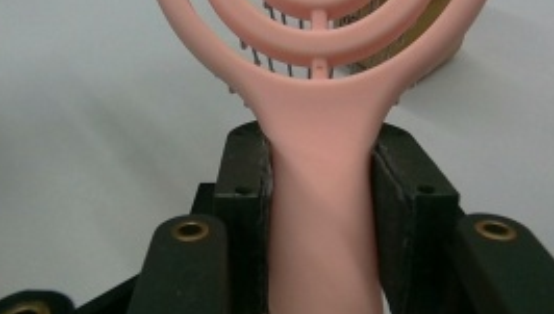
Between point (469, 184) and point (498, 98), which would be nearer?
point (469, 184)

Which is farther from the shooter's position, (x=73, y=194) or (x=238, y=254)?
(x=73, y=194)

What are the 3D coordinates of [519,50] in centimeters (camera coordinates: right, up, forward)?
(16.1, 7.1, 29.6)

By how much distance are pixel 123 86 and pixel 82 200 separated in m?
0.100

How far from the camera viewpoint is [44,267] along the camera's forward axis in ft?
0.716

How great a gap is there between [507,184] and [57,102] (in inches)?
11.10

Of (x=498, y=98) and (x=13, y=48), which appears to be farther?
(x=13, y=48)

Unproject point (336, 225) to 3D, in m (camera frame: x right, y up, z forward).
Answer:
(0.011, -0.013, 0.085)

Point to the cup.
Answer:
(438, 7)

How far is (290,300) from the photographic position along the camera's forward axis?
83 mm

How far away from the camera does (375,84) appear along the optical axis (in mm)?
85

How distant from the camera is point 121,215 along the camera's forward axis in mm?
236

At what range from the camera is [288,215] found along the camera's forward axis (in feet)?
0.279

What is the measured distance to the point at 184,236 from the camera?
0.068 meters

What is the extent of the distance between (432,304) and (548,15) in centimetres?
32.4

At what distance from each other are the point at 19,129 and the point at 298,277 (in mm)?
273

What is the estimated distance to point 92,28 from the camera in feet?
1.232

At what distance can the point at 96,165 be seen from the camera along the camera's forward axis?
0.262 meters
